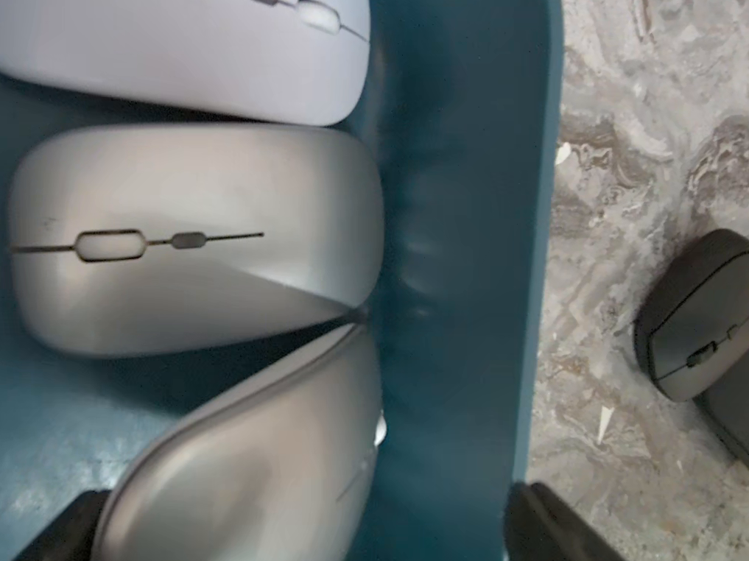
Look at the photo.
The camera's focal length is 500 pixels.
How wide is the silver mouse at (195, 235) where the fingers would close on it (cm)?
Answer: 5.5 centimetres
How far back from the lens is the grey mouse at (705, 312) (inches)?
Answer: 9.7 inches
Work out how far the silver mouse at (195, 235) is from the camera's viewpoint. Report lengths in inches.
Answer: 5.0 inches
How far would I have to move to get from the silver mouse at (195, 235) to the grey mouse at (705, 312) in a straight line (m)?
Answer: 0.258 metres
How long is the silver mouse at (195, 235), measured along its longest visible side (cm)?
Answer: 10.4 centimetres
